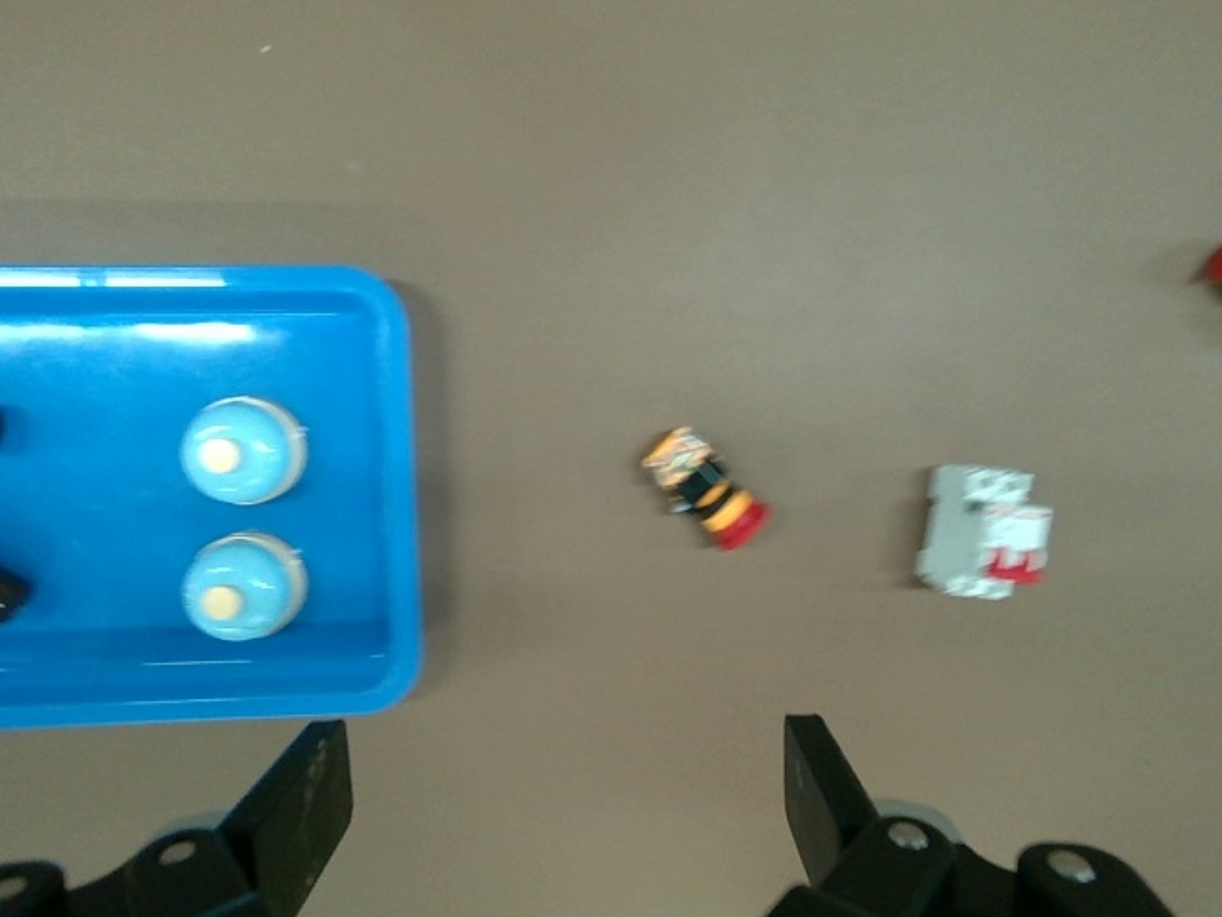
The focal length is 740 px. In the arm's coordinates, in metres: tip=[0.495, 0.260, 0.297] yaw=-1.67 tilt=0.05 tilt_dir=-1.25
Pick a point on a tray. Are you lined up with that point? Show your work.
Tray: at (111, 352)
Where the gripper would land: (572, 509)
Error right in the picture ≈ -0.272 m
Error up in the picture ≈ 0.100 m
Picture right, in the arm's axes = (cos(yaw), sin(yaw)) = (cos(-1.67), sin(-1.67)) = (-0.099, -0.995)
Picture up, in the arm's axes = (-sin(yaw), cos(yaw)) = (0.995, -0.099)
Move = error right * picture right + error up * picture up = -0.272 * (-0.099, -0.995) + 0.100 * (0.995, -0.099) = (0.126, 0.261) m
New position = tip + move = (0.495, 0.260) + (0.126, 0.261) = (0.621, 0.521) m
Distance to move = sqrt(0.126^2 + 0.261^2) = 0.290 m
Lined up (within 0.02 m)? 0.290 >= 0.02, so no
